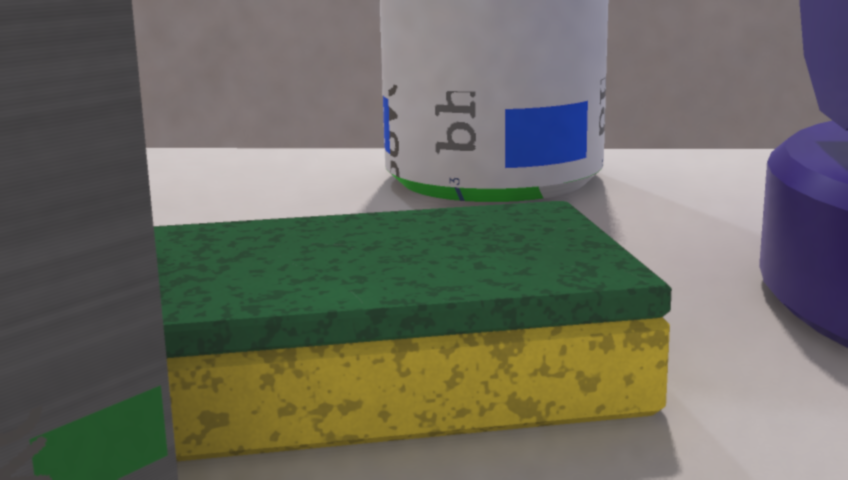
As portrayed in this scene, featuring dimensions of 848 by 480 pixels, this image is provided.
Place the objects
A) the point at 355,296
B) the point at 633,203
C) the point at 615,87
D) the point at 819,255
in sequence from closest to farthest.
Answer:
1. the point at 355,296
2. the point at 819,255
3. the point at 633,203
4. the point at 615,87

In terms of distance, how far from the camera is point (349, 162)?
0.416 metres

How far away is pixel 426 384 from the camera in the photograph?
7.26 inches

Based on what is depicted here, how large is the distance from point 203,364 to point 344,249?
0.046 metres

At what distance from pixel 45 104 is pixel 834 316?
16.5 centimetres

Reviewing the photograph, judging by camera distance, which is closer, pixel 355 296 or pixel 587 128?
pixel 355 296

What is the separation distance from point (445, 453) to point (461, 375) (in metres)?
0.014

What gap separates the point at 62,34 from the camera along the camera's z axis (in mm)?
130

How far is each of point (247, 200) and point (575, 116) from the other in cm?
11.4

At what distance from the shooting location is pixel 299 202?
14.02 inches

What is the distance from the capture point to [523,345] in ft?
0.608

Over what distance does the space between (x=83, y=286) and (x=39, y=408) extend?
17mm

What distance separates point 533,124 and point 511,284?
15.6cm

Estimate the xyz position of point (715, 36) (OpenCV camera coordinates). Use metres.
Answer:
(0.210, -0.146, 0.757)

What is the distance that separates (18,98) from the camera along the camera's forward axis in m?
0.127

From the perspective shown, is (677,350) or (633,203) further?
(633,203)

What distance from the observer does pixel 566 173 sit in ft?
1.145

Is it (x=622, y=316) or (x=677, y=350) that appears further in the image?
(x=677, y=350)

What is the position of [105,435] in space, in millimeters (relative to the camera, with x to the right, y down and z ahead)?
(-44, 27, 145)

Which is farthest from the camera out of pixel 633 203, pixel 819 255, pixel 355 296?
pixel 633 203

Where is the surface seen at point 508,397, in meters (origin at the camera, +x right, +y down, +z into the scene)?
(0.015, 0.028, 0.188)

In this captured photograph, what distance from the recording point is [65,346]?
0.138 meters

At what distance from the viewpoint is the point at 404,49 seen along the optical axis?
345 millimetres
